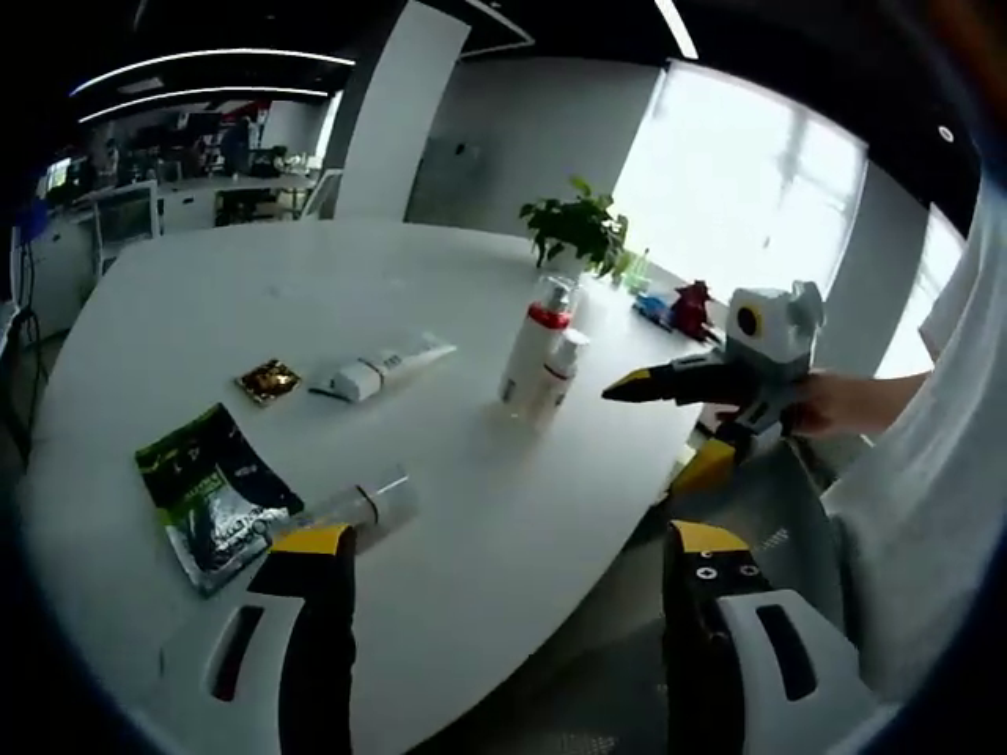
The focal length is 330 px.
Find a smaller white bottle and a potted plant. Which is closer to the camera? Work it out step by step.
Smaller white bottle: at (557, 373), depth ≈ 33.3 cm
Potted plant: at (578, 236), depth ≈ 97.8 cm
Comparison: 33.3 < 97.8
Closer to the camera: smaller white bottle
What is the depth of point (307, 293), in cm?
47.4
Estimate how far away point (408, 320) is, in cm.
50.4
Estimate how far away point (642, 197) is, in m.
2.19
